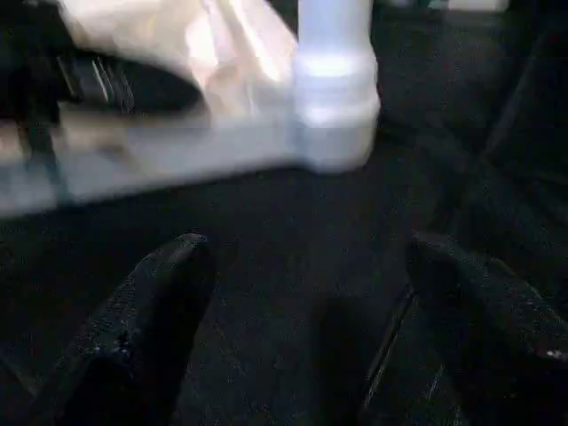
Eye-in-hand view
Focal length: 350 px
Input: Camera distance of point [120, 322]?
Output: 7.1cm
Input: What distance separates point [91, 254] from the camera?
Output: 21.3cm
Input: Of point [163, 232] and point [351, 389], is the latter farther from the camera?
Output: no
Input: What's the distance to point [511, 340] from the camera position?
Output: 6.1cm
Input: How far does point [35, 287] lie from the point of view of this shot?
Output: 19.6cm
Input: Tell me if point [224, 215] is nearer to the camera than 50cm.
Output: yes
